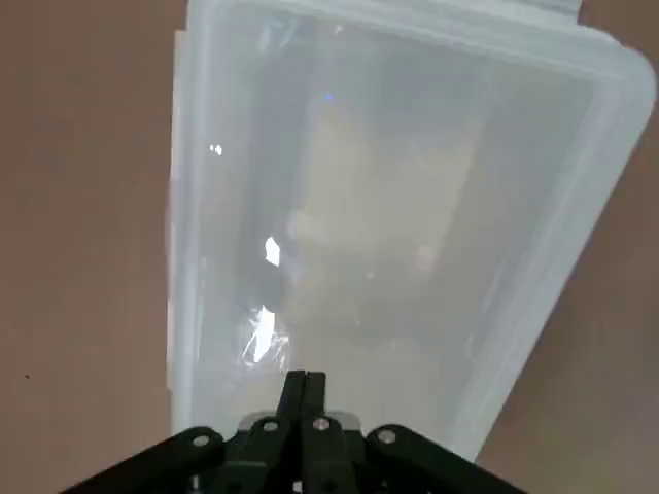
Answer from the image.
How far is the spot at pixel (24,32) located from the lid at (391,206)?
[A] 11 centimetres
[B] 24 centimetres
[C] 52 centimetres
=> [B] 24 centimetres
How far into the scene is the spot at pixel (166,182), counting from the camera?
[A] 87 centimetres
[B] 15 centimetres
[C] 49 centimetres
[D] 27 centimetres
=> [D] 27 centimetres
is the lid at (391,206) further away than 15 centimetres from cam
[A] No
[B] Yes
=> [B] Yes
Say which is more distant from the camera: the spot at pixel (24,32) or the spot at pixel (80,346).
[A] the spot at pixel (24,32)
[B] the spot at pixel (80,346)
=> [B] the spot at pixel (80,346)
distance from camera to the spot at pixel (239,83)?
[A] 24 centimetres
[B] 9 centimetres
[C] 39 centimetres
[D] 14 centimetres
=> [A] 24 centimetres
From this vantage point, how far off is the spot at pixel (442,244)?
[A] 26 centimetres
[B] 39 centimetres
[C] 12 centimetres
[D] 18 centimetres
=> [A] 26 centimetres
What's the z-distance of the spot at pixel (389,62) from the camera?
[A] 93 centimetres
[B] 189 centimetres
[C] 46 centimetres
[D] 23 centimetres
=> [D] 23 centimetres
